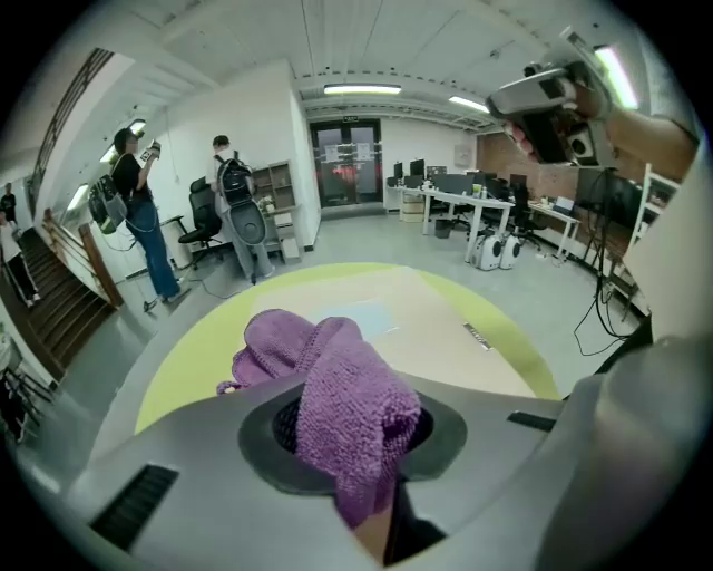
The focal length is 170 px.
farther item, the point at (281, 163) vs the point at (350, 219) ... the point at (350, 219)
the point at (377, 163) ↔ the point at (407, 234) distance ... 2.7 meters
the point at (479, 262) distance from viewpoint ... 1.6 meters
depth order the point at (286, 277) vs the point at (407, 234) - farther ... the point at (407, 234)
